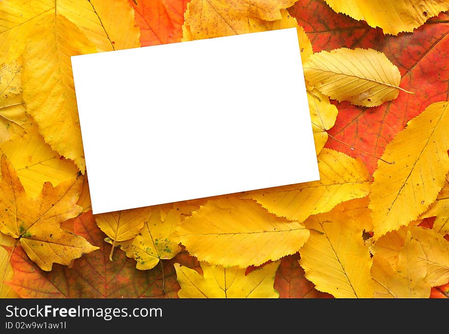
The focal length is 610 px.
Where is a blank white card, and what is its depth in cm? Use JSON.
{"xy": [194, 120], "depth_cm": 40.3}
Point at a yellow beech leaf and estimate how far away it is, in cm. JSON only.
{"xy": [54, 84], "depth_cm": 39.4}
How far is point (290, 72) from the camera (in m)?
0.406
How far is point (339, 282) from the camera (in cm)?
40.1
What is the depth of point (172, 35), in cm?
40.9
